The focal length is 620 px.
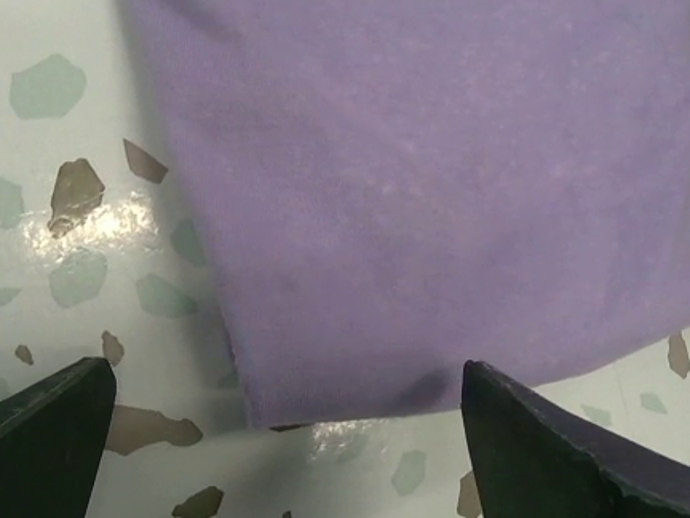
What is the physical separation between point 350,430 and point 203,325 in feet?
0.173

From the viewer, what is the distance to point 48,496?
10.9 cm

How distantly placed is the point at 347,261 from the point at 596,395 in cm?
11.5

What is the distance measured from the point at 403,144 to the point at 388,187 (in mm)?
15

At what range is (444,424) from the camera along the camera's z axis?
0.193 metres

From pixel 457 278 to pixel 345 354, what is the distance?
4.0cm

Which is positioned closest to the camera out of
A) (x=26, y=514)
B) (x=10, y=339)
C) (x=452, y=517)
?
(x=26, y=514)

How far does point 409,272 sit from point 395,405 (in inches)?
1.43

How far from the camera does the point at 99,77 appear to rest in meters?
0.158

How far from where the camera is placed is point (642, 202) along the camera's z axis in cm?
21.5

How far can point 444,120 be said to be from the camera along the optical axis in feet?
0.622

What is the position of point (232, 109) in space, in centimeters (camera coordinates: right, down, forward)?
(-3.0, -3.9, 16.4)

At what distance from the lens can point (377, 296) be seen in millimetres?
168

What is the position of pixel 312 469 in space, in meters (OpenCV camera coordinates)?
(-0.009, 0.059, 0.172)

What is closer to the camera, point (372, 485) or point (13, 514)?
point (13, 514)

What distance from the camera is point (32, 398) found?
0.111 metres

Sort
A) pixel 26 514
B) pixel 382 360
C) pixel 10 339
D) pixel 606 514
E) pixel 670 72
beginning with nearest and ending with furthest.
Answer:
1. pixel 606 514
2. pixel 26 514
3. pixel 10 339
4. pixel 382 360
5. pixel 670 72

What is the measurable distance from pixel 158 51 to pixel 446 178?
0.086 meters

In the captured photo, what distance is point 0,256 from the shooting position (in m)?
0.143

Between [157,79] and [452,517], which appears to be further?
[452,517]

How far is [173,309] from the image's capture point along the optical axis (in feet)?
0.524

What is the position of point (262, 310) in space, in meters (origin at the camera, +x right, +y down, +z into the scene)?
(-0.021, 0.013, 0.157)

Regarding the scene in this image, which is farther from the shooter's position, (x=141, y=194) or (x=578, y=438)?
(x=141, y=194)
